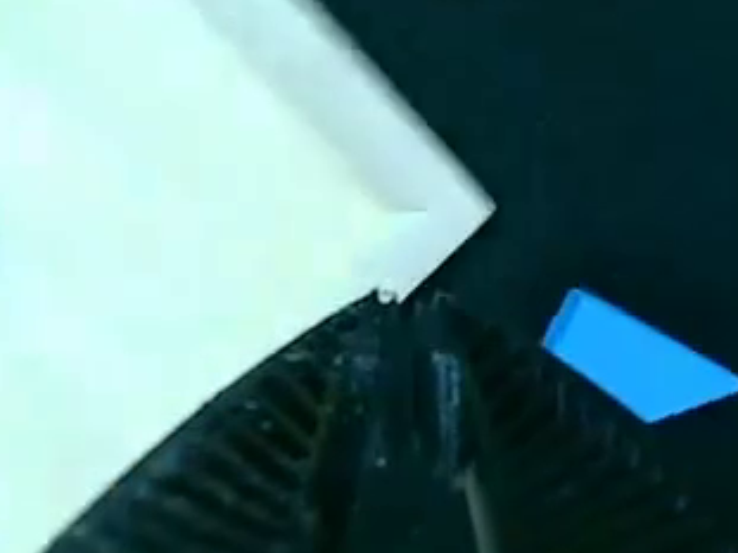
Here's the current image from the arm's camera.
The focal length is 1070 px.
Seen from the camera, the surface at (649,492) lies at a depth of 10 centimeters.
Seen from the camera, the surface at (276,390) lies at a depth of 12 centimeters.
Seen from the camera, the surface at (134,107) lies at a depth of 17 centimeters.
